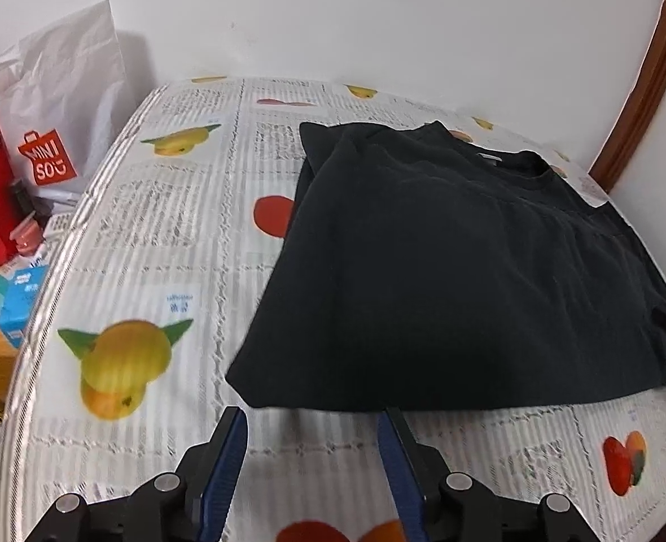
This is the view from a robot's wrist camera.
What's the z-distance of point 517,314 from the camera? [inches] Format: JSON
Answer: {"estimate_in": 8}
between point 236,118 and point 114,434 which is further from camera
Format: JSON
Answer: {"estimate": "point 236,118"}
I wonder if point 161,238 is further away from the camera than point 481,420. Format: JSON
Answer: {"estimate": true}
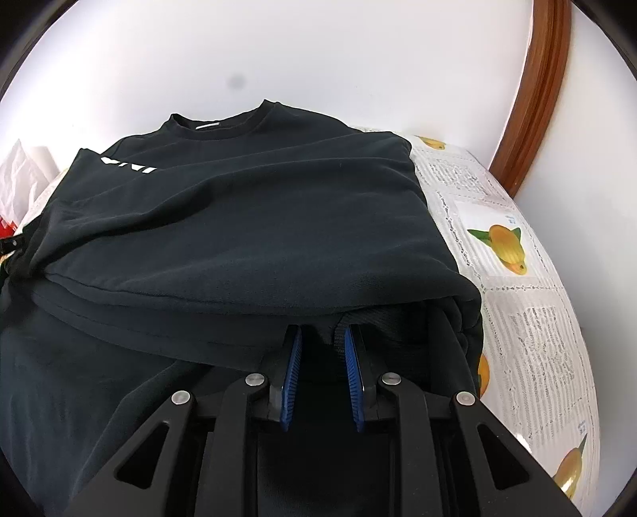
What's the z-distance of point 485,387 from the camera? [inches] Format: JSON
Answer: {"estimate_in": 5}
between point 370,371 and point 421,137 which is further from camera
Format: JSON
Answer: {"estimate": "point 421,137"}
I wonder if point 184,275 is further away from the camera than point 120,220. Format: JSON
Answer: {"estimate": false}
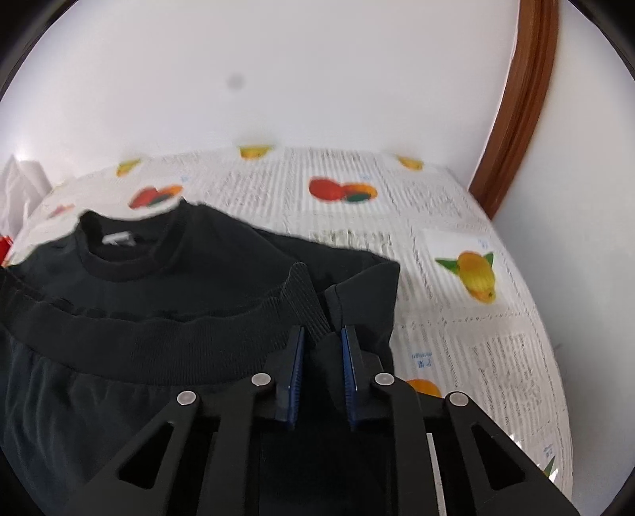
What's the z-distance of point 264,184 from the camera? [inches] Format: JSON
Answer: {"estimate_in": 10}
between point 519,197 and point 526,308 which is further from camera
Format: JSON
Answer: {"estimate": "point 519,197"}
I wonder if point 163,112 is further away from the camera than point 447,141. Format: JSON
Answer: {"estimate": false}
